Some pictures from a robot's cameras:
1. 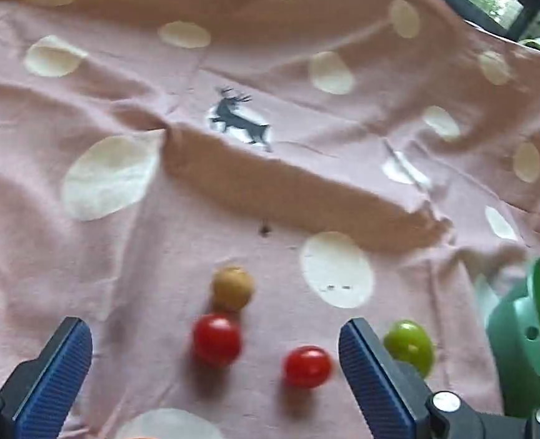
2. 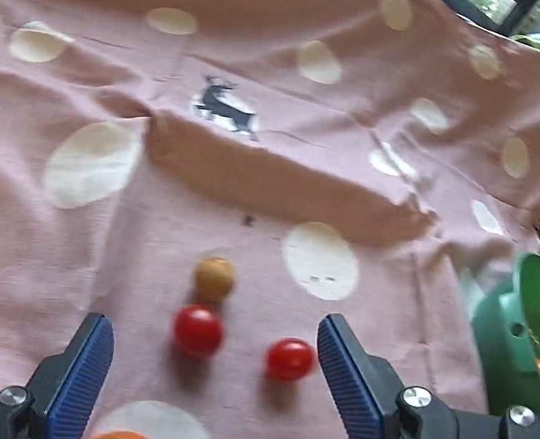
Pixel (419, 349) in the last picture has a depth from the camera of 276 millimeters.
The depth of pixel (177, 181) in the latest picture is 275 millimeters.
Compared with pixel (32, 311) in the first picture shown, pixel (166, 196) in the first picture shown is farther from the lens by 94 millimeters.
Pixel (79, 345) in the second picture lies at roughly 91 millimeters from the camera.
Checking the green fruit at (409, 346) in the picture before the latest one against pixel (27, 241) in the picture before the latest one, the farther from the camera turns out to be the green fruit at (409, 346) in the picture before the latest one.
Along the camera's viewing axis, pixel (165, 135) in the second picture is 267 millimeters out.
